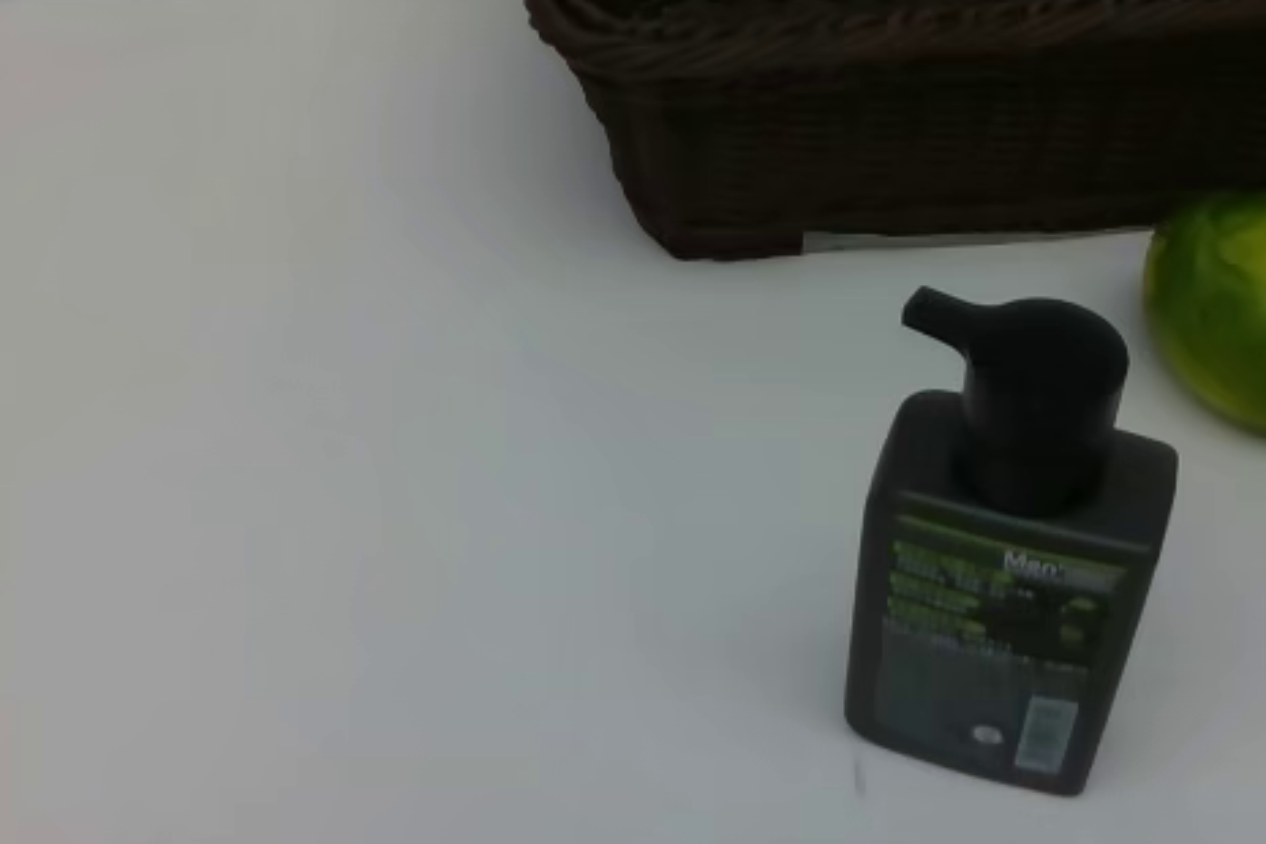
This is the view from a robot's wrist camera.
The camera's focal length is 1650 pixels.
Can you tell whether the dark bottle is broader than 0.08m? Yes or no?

no

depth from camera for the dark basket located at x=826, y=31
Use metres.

0.46

